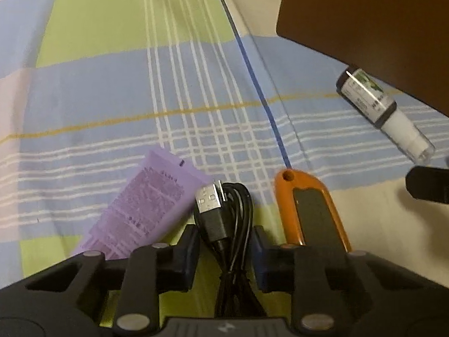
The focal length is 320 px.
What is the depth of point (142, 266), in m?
0.087
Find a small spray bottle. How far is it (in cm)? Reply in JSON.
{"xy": [355, 84], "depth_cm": 21.0}
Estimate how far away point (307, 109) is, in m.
0.222
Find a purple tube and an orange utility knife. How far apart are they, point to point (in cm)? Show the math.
Purple tube: at (158, 197), depth ≈ 16.9 cm
Orange utility knife: at (310, 221), depth ≈ 16.5 cm
Gap in the image plane ≈ 8.4 cm
Depth gap = 16.9 - 16.5 = 0.4 cm
Total distance = √(gap in the image plane² + depth gap²) = √(8.4² + 0.4²) = 8.4 cm
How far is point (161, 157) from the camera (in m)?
0.192
